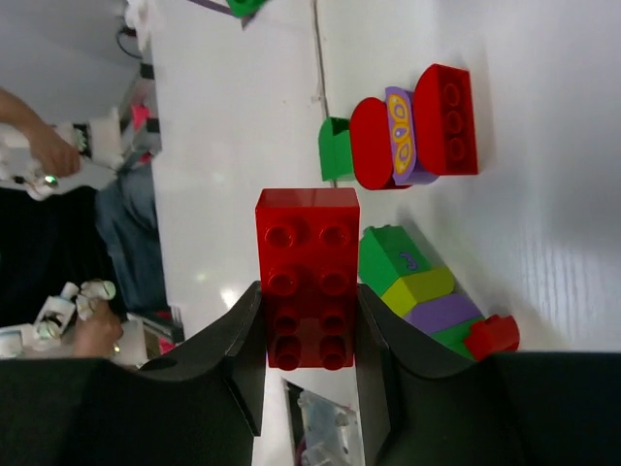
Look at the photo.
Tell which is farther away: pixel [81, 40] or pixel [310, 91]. pixel [81, 40]
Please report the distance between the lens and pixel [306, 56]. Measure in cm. about 35.2 cm
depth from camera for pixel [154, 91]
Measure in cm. about 75.8 cm
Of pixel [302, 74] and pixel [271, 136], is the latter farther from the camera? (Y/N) Y
